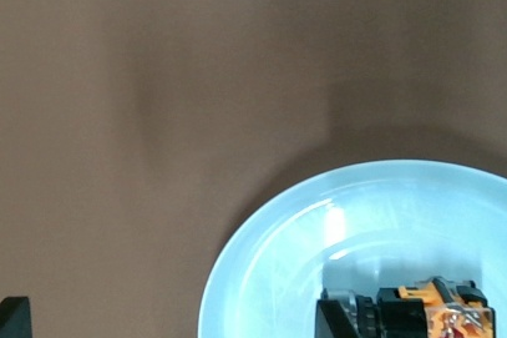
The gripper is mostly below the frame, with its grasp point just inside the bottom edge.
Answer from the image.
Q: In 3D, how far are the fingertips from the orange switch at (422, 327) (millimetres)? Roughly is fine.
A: 104 mm.
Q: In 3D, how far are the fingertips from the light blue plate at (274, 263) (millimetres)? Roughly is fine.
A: 81 mm.
